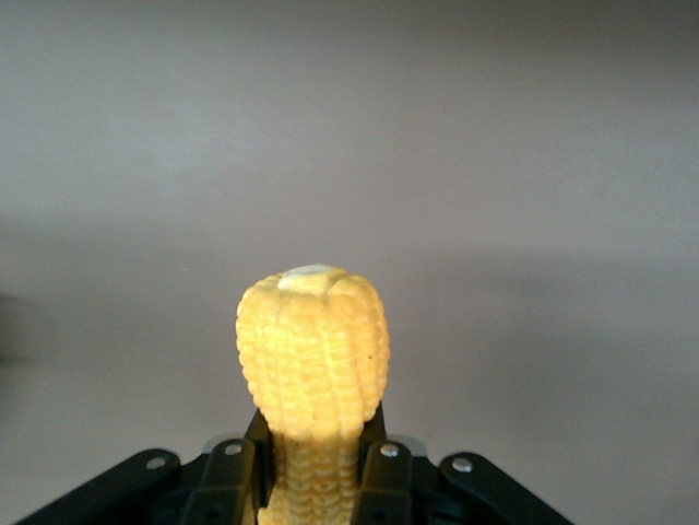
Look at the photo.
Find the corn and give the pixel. x=314, y=349
